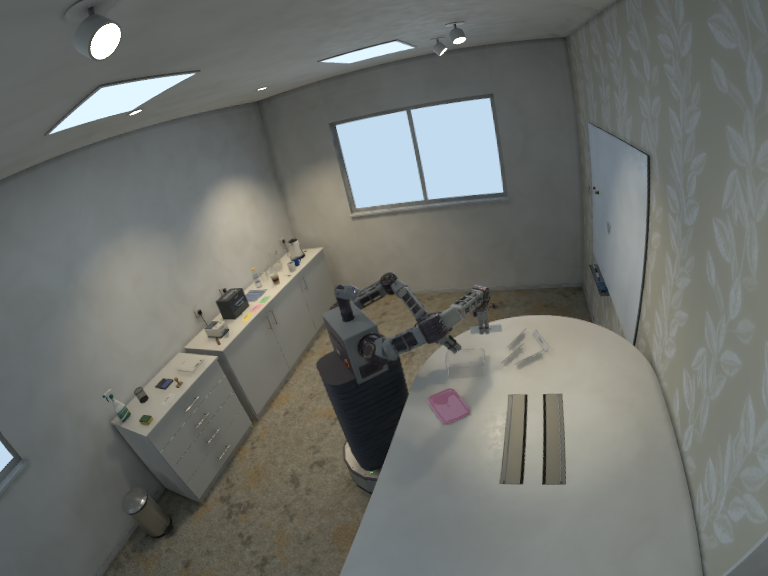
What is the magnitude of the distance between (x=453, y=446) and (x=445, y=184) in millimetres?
3114

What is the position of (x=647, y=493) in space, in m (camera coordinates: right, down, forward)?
(0.988, 0.770, 1.084)

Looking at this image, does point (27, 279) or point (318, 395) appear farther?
point (318, 395)

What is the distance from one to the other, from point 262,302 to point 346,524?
213.4cm

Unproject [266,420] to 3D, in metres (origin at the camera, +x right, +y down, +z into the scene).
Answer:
(-1.063, 1.199, 3.281)

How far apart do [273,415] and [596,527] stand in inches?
113.86

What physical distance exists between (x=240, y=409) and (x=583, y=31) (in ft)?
13.39

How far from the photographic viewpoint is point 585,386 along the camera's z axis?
5.470 feet

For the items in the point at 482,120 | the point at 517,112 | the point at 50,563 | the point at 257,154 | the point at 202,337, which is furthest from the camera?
the point at 257,154

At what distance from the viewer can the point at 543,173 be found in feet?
11.89

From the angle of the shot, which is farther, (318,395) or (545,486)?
(318,395)

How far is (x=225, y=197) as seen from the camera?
3675 millimetres

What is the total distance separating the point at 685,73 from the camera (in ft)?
3.04

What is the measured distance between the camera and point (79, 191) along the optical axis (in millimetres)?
2143

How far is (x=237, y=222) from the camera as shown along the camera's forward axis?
3852mm

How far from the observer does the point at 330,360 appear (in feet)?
7.08

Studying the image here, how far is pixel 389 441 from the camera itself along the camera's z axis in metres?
2.26

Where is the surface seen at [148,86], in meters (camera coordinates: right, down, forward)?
(-1.070, -0.916, 1.382)

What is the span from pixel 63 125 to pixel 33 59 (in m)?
0.97

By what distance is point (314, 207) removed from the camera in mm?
4605

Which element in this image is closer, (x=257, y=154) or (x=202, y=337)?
(x=202, y=337)

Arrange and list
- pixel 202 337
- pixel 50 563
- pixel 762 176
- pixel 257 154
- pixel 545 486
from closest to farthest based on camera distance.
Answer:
pixel 762 176
pixel 545 486
pixel 50 563
pixel 202 337
pixel 257 154

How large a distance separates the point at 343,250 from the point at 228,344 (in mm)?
2172
